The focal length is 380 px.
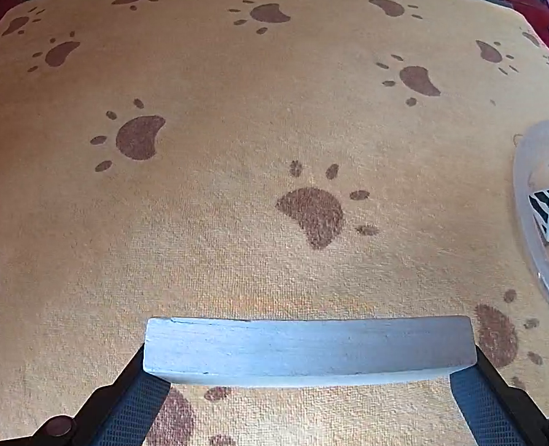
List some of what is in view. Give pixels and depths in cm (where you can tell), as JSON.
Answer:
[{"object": "long grey-white block", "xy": [309, 348], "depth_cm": 9.5}, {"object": "paw-print cloth", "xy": [217, 90], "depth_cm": 29.2}, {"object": "bowl", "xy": [530, 170]}]

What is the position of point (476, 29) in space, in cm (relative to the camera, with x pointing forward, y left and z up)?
(38.6, -25.0, 25.2)

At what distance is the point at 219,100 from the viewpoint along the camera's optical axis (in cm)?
28.7

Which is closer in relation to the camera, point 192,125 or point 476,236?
point 476,236

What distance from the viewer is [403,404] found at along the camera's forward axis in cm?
19.0

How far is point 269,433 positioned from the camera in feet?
0.593

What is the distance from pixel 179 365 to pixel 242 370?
1.7 centimetres

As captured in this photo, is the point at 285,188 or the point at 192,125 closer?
the point at 285,188

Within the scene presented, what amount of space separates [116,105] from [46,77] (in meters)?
0.107

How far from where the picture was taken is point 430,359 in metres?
0.092

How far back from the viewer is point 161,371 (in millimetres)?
93

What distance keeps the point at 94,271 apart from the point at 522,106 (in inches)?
16.25

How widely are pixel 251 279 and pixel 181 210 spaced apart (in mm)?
65

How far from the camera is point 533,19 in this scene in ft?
3.209

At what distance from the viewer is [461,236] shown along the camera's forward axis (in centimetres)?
24.2

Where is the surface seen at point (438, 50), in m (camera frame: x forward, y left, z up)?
(0.346, -0.169, 0.186)

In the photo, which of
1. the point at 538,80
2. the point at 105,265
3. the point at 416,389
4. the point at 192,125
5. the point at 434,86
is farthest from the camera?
the point at 538,80

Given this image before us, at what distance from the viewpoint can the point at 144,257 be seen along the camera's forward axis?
224 mm
